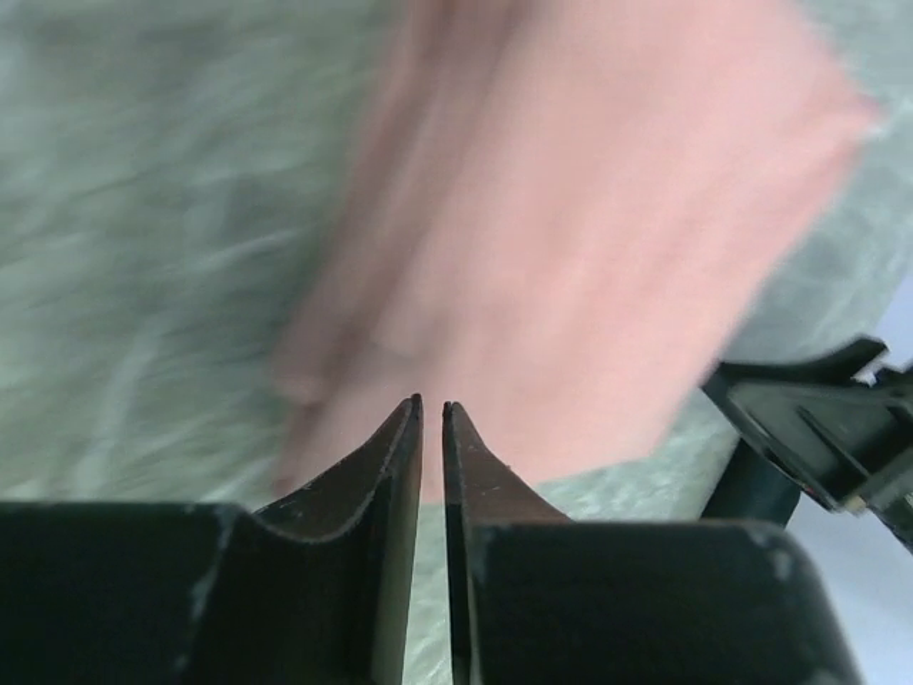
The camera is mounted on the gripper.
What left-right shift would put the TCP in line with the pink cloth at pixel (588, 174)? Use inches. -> 2.1 in right
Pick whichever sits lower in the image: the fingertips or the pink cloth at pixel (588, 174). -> the fingertips
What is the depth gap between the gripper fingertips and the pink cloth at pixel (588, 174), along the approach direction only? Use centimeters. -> 9.6 cm
